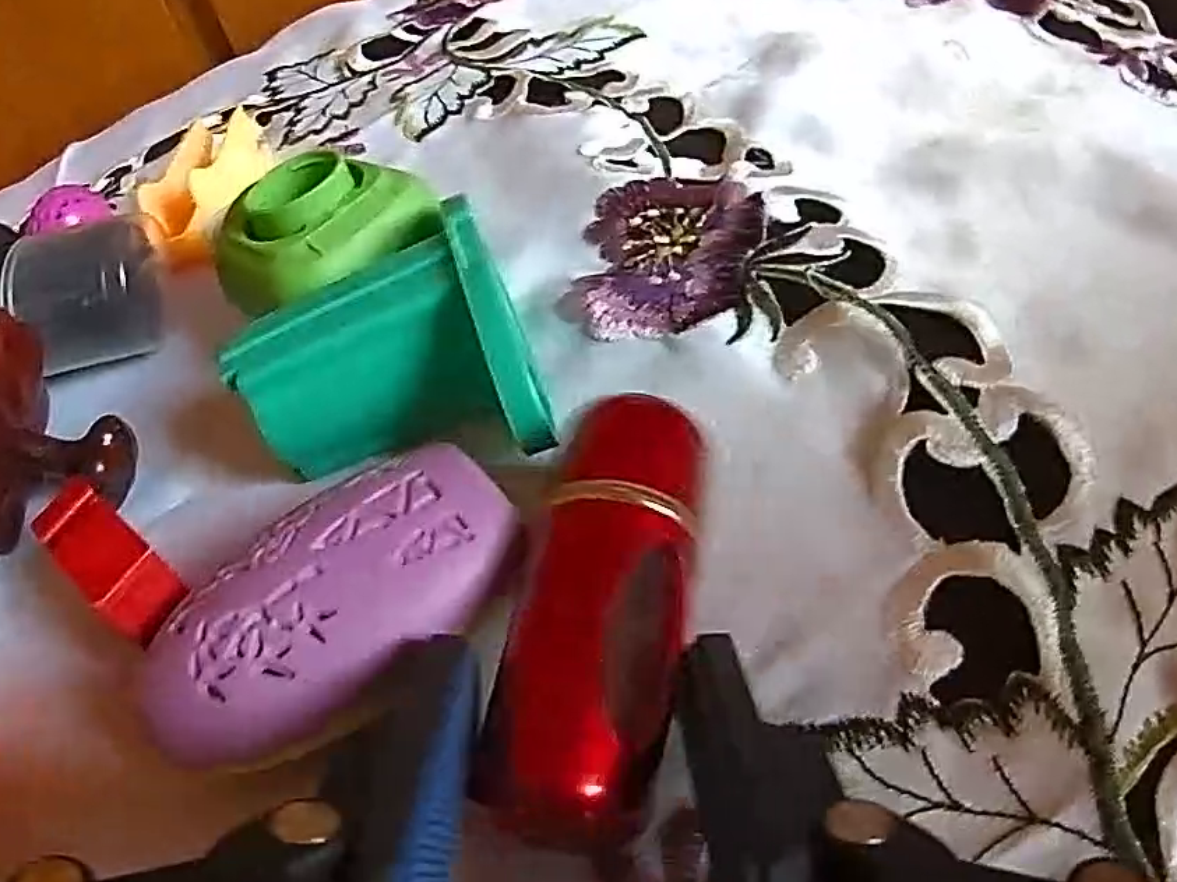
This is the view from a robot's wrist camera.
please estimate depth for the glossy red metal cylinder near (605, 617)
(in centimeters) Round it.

11 centimeters

